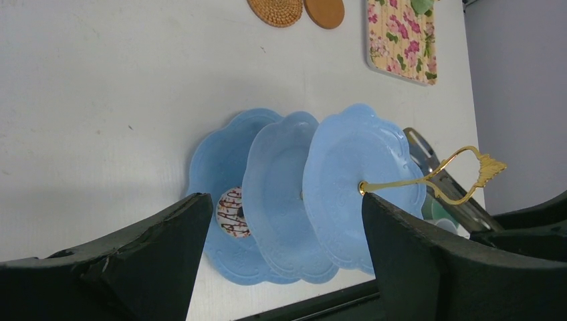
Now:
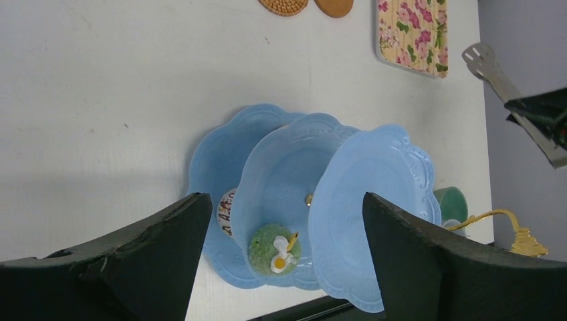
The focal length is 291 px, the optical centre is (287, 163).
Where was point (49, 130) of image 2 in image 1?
[58, 131]
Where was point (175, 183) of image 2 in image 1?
[176, 185]
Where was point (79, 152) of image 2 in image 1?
[86, 153]
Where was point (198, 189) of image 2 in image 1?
[198, 190]
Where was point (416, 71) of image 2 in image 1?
[406, 78]
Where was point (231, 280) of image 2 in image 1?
[229, 277]
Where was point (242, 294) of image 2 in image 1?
[241, 291]
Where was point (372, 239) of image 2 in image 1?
on the gripper
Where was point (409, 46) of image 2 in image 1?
[399, 55]
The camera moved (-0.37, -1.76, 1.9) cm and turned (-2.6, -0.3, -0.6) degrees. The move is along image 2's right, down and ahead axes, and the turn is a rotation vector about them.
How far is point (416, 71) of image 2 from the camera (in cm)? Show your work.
Match in image 1: (406, 78)
Lens distortion: small
Without the rotation = (406, 78) rotated by (2.6, 0.3, 0.6) degrees = (410, 65)
Disparity in x = 410 - 416 = -6 px, too small to triangulate
Depth: about 59.0 cm
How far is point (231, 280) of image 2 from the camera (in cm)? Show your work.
Match in image 1: (229, 277)
Lens distortion: small
Without the rotation = (229, 277) rotated by (2.6, 0.3, 0.6) degrees = (230, 261)
Disparity in y = 261 - 280 = -19 px
Pixels from centre = 261 - 163 = 98 px
Depth = (focal length * move down - pixels from centre * move ahead) / disparity = (291 * (-1.76) - 98 * 1.9) / (-19) = (-512.16 - 186.2) / (-19) = -698.36 / (-19) = 36.8 cm
